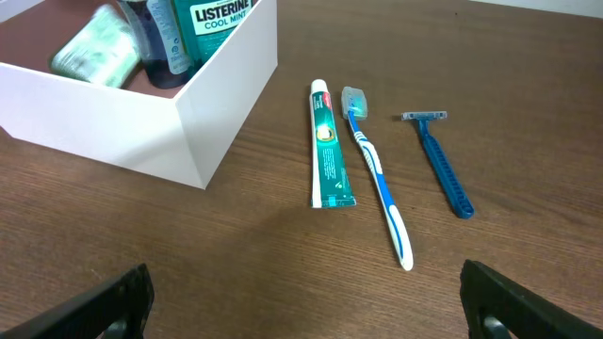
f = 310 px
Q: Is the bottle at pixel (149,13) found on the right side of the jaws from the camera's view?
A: no
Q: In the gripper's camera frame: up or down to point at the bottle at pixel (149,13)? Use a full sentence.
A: In the camera picture, the vertical way to aim at the bottle at pixel (149,13) is up.
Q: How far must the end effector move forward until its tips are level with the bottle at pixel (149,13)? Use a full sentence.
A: Along the tool axis, the bottle at pixel (149,13) sits beyond the tool tip by 22.3 cm.
